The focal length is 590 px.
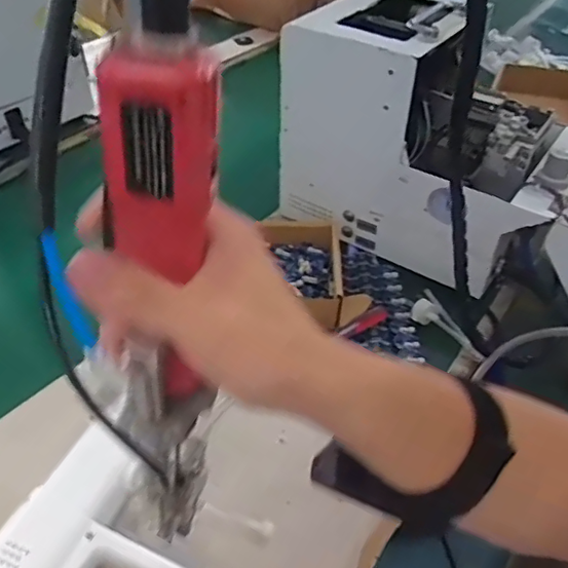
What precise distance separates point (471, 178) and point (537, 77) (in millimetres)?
618

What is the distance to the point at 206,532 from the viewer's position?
49.0 centimetres

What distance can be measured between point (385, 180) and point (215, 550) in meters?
0.434

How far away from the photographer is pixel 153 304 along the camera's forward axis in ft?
0.763

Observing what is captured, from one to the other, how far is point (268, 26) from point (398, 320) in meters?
0.980

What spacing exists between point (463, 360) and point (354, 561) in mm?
265

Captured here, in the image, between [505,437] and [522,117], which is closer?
[505,437]

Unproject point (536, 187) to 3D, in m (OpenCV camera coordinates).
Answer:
(0.278, -0.106, 0.637)

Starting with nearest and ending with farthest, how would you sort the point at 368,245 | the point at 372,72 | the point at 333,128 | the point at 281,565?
1. the point at 281,565
2. the point at 372,72
3. the point at 333,128
4. the point at 368,245

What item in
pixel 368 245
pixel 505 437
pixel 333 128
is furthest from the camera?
pixel 368 245

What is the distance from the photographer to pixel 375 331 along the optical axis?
66.8 cm

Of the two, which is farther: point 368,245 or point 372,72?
point 368,245

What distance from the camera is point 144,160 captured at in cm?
21.1

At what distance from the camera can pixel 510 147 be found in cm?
63.4

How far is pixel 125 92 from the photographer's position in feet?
0.639

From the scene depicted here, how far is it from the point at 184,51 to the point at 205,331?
4.20 inches

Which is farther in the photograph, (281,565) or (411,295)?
(411,295)

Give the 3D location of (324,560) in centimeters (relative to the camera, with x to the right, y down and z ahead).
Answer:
(3.3, 22.7, 48.8)

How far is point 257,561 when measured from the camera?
1.595ft

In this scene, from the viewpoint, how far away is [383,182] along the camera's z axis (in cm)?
69.4

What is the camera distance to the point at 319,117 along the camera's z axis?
2.261ft

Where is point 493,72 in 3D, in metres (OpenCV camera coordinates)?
(0.486, -0.490, 1.339)

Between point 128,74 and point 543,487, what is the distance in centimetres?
28.2
